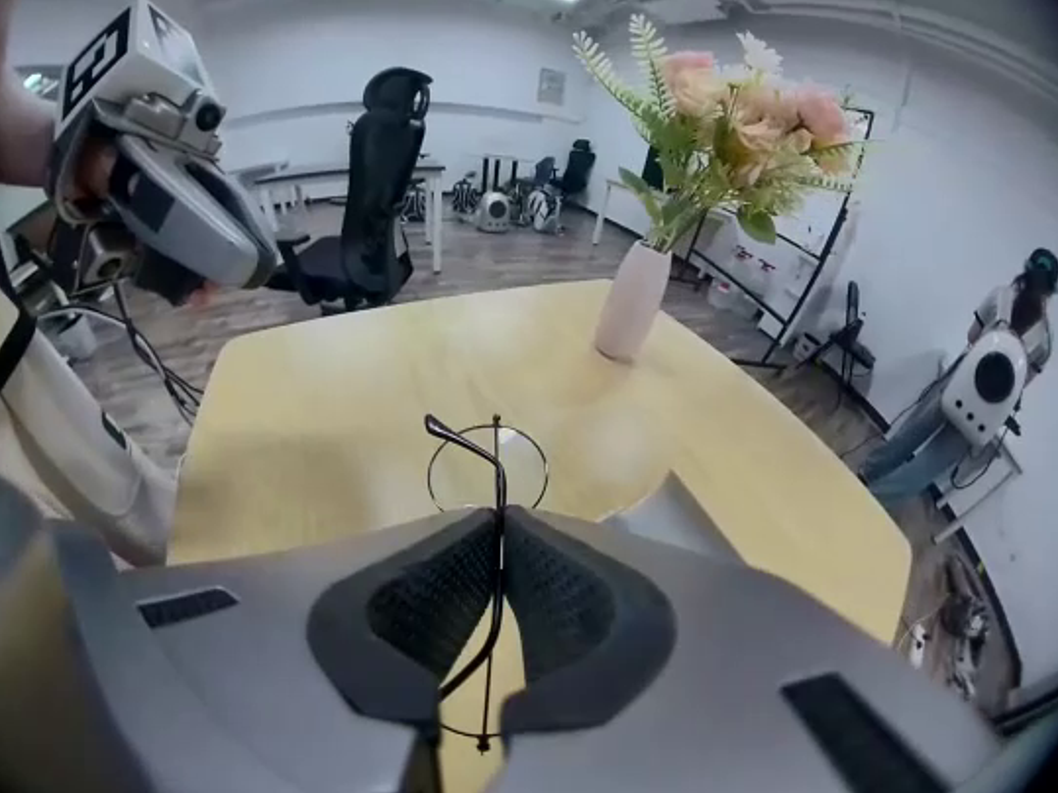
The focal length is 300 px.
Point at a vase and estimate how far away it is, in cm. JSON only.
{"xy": [638, 289], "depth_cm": 28.4}
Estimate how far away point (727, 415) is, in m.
0.277
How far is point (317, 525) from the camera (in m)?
0.162
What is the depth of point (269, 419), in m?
0.219
